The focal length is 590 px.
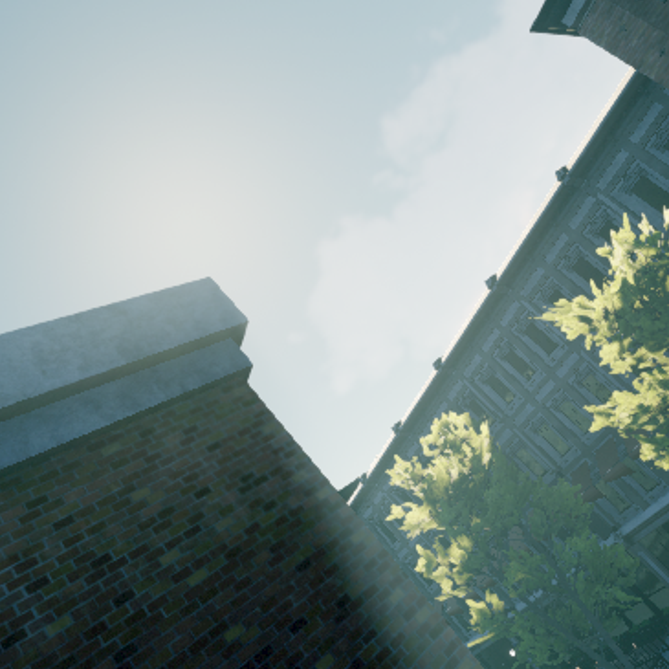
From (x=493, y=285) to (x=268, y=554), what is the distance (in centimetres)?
1995

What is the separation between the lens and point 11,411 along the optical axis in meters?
4.18

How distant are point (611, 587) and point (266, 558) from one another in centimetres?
1812

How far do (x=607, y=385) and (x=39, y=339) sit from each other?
20921 millimetres

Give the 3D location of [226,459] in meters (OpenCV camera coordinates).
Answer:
(-0.83, 0.97, 4.64)

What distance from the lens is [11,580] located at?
11.9 ft

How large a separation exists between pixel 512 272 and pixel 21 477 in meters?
20.5

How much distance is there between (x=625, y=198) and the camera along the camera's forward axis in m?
18.9

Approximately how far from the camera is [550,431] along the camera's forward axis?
23.7m

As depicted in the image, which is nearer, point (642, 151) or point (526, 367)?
point (642, 151)

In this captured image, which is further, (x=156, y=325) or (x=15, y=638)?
(x=156, y=325)

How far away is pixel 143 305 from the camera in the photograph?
513 centimetres

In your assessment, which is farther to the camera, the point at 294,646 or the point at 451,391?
the point at 451,391

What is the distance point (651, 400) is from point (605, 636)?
998 cm

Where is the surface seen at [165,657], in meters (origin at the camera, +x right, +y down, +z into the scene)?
(-1.00, 1.94, 3.58)

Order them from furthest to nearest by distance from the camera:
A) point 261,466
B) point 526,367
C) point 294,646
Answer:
point 526,367 > point 261,466 > point 294,646

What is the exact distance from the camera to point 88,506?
4.07 metres

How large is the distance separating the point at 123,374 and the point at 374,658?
110 inches

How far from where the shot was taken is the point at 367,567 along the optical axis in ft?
14.3

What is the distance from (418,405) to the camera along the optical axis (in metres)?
27.8

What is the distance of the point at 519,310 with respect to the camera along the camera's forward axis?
22862 millimetres

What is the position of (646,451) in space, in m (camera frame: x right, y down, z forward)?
(7.47, 2.80, 13.58)

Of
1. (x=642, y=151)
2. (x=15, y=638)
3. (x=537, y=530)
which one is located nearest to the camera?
(x=15, y=638)
